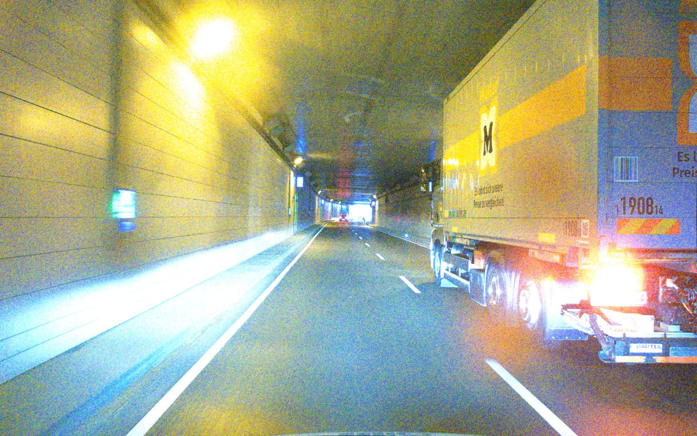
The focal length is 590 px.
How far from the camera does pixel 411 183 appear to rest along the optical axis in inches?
1904

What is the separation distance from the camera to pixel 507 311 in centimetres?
827

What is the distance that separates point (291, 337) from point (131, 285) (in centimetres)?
207

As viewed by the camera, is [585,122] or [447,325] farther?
[447,325]

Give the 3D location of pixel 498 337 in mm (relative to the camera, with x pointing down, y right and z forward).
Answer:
(1556, 1916, 7768)

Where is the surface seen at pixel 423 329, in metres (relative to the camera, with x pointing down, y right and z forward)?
(1.53, 0.96, 8.19)

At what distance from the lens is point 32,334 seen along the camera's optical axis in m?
4.86

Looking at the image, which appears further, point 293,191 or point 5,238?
point 293,191

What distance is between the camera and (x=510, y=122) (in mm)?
7856

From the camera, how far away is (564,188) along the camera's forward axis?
605 cm

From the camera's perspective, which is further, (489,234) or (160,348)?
(489,234)

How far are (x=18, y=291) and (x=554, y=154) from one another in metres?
5.29

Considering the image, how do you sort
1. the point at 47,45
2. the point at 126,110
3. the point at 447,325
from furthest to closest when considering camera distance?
the point at 447,325 > the point at 126,110 > the point at 47,45

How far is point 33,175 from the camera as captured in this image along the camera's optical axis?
15.8 ft

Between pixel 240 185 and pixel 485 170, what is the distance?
786cm

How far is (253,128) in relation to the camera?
17347 mm

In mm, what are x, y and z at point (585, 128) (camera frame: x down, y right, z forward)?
(-773, 2182, 5544)

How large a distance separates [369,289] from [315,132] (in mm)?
12095

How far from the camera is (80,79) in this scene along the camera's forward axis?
18.5 ft

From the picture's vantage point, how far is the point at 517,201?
7532mm

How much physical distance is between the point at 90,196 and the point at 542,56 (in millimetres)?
5121

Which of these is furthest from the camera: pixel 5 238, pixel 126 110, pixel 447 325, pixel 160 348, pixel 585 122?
pixel 447 325

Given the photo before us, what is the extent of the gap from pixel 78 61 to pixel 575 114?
4814 mm
